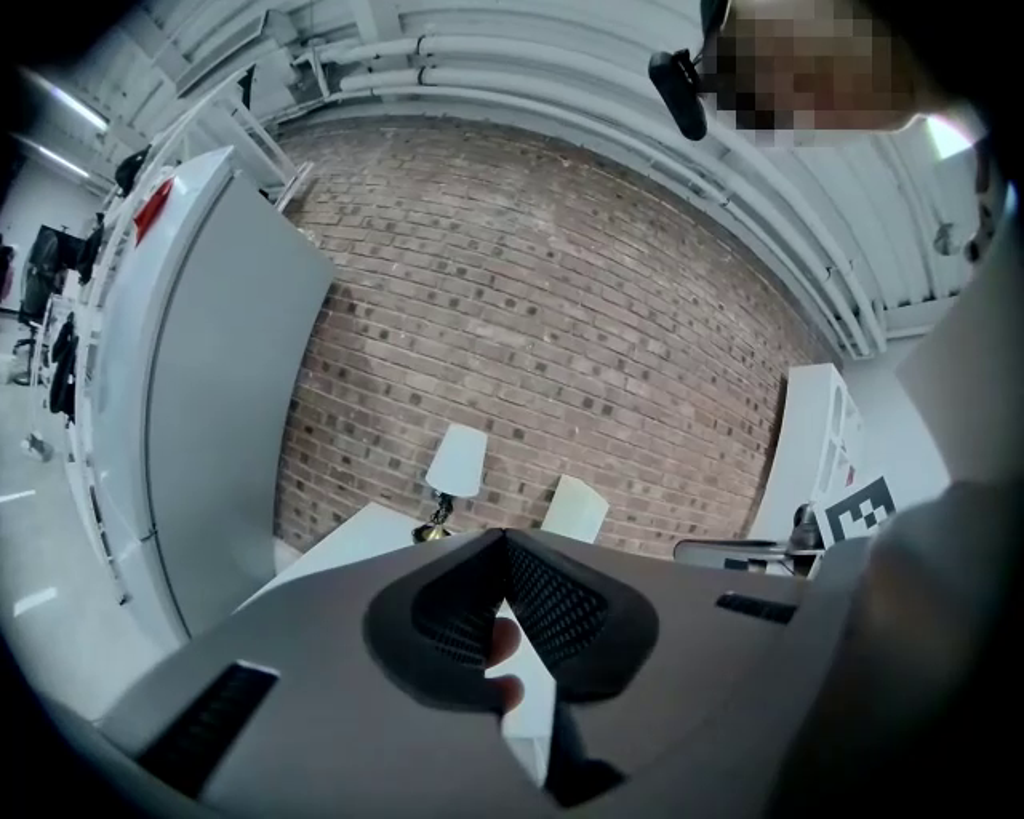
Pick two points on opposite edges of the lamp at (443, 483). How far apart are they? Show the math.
Actual span ≈ 14.1 cm
Edge pixels: (426, 480), (476, 491)
Span in pixels = √((476 − 426)² + (491 − 480)²) = 51 px
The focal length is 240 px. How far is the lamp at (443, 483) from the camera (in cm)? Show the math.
Depth = focal length × actual span / span in pixels = 240 × 14.1 / 51 = 66.4 cm
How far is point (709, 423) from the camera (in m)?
0.880
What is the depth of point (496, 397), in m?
0.802
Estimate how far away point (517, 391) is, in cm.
80.7
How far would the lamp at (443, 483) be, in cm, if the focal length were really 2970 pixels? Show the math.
Depth = focal length × actual span / span in pixels = 2970 × 14.1 / 51 = 821.1 cm
